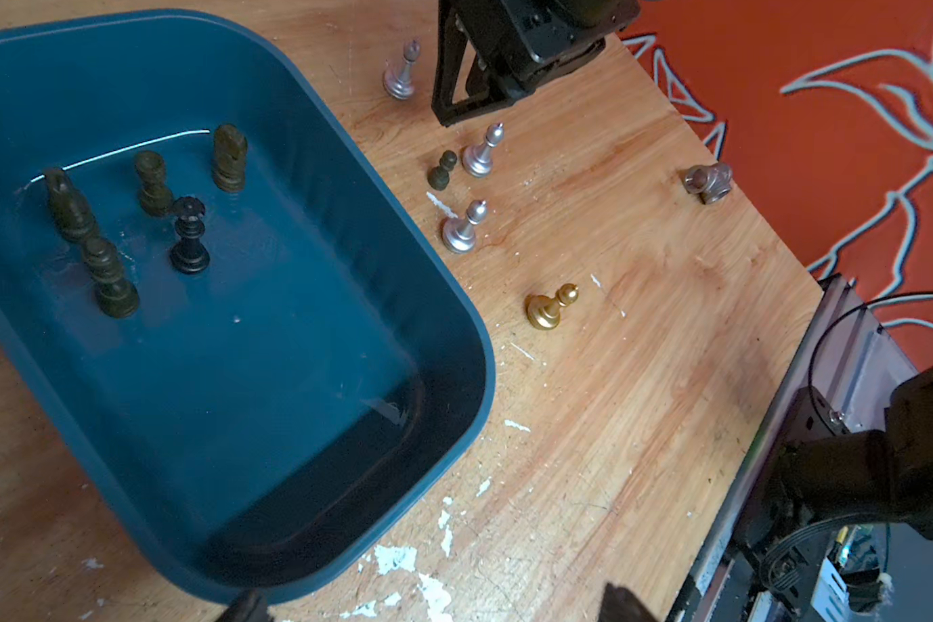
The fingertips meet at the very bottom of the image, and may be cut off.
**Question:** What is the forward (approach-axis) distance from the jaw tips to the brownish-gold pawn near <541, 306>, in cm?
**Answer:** around 23.4cm

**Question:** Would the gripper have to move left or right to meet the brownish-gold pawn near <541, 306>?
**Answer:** right

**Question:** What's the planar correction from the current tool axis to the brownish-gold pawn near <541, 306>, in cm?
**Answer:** 7.9cm right and 2.8cm down

